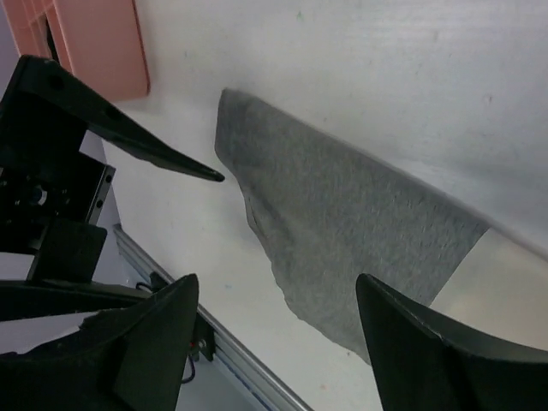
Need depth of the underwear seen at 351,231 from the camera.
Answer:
24.4 centimetres.
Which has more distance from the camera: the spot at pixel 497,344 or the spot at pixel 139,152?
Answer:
The spot at pixel 139,152.
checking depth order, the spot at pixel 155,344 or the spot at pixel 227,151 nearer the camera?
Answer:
The spot at pixel 155,344.
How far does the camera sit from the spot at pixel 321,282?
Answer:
28.9 centimetres.
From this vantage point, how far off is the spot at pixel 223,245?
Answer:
40.3 centimetres.
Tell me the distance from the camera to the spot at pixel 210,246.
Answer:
43.1 centimetres.
